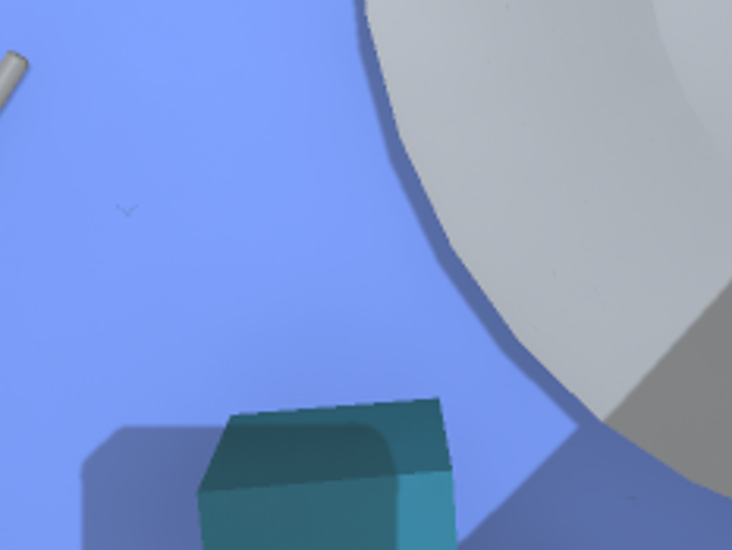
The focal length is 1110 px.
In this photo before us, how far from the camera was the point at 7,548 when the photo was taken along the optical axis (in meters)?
0.236

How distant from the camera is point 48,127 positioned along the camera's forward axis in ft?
0.724

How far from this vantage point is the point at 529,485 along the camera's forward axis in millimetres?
233

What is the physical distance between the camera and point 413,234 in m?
0.223

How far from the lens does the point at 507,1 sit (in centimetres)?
20.3
